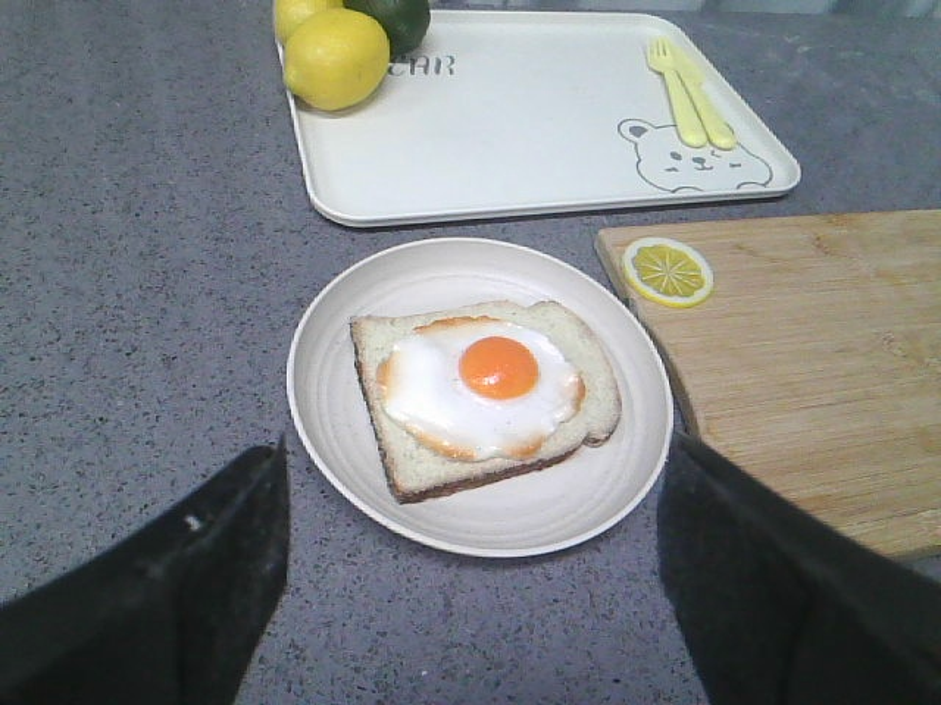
- Should the lemon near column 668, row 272 go left or right if it is to be horizontally centred in this photo?
- left
- In the picture, does the path from the lemon to the bread go down or up?
- down
- With the lemon as the reference, is the white tray near column 521, row 113 to its left or right in the image?
- left
- In the photo, is the bread further right or further left than the lemon?
- left
- From what you can see, is the lemon too wide to fit between fingers opened to 0.2 m?
- no
- In the camera's frame, what displacement brings the lemon near column 668, row 272 to where the round white plate near column 547, row 510 is? Give left/right, up/down and forward/back. Report lengths in m.
- 0.089 m left, 0.123 m down, 0.111 m back
- What depth direction, closer to the camera or farther from it, takes the white tray near column 521, row 113 to the round white plate near column 547, row 510?
- closer
- Based on the photo, is the bread too wide to grip with fingers that open to 0.07 m?
- yes
